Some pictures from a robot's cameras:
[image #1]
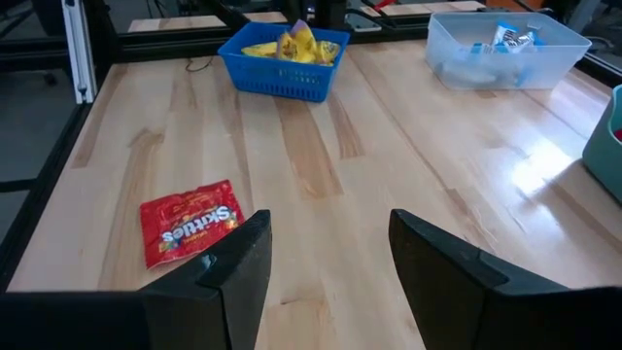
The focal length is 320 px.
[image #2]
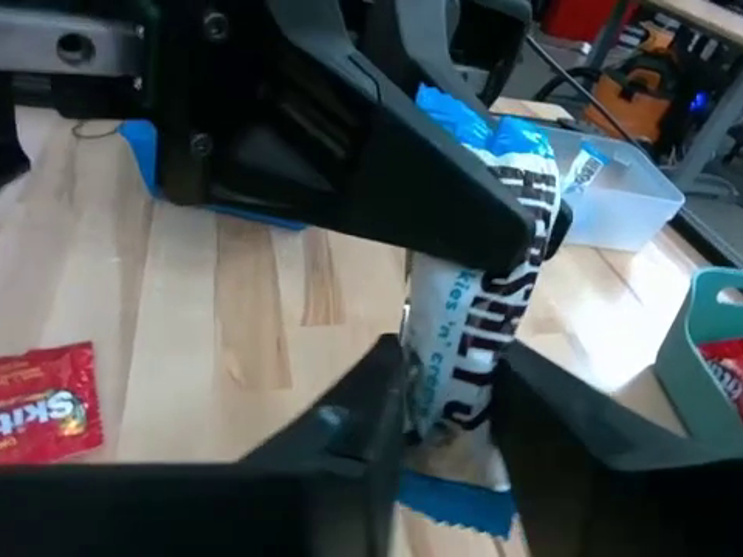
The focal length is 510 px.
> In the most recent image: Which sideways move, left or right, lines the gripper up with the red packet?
Left
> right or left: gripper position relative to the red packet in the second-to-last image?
Right
